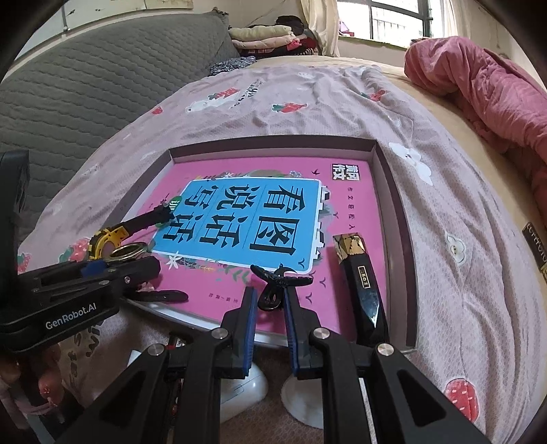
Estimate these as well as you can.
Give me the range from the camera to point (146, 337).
I'd say 14.8 centimeters.
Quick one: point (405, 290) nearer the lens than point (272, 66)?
yes
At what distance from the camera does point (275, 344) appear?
About 10.8 centimeters from the camera.
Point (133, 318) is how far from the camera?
Somewhere near 15.8 centimeters.
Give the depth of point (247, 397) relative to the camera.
It's about 10.7 centimeters away.
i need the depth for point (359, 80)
48.5 centimeters, roughly.
